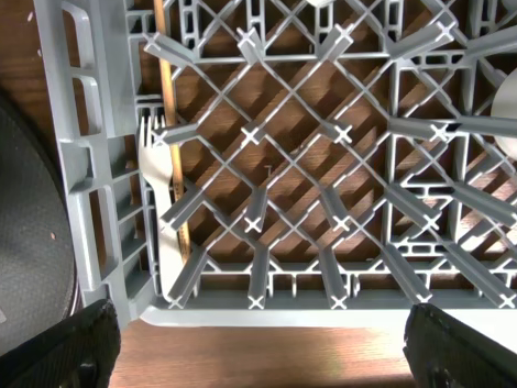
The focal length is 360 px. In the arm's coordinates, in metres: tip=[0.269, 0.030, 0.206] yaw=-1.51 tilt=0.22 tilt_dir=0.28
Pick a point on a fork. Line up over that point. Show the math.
Fork: pixel (157, 162)
Going straight down, the gripper lands at: (276, 179)
Gap right in the picture ≈ -0.093 m
Gap up in the picture ≈ 0.015 m
Picture right, in the arm's axes = (cos(yaw), sin(yaw)) = (cos(-1.51), sin(-1.51)) = (0.061, -0.998)
Picture up, in the arm's axes = (-sin(yaw), cos(yaw)) = (0.998, 0.061)
Move = gap right × picture right + gap up × picture up = -0.093 × (0.061, -0.998) + 0.015 × (0.998, 0.061) = (0.009, 0.094) m
New position = tip + move = (0.269, 0.030) + (0.009, 0.094) = (0.278, 0.124) m
Distance to move = √(0.009² + 0.094²) = 0.094 m
Lined up already (within 0.02 m)? 0.094 ≥ 0.02, so no
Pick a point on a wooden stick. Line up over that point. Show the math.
Wooden stick: pixel (160, 15)
Going straight down, the gripper lands at: (276, 179)
Gap right in the picture ≈ -0.087 m
Gap up in the picture ≈ 0.122 m
Picture right, in the arm's axes = (cos(yaw), sin(yaw)) = (cos(-1.51), sin(-1.51)) = (0.061, -0.998)
Picture up, in the arm's axes = (-sin(yaw), cos(yaw)) = (0.998, 0.061)
Move = gap right × picture right + gap up × picture up = -0.087 × (0.061, -0.998) + 0.122 × (0.998, 0.061) = (0.116, 0.094) m
New position = tip + move = (0.269, 0.030) + (0.116, 0.094) = (0.385, 0.124) m
Distance to move = √(0.116² + 0.094²) = 0.149 m
Lined up already (within 0.02 m)? 0.149 ≥ 0.02, so no
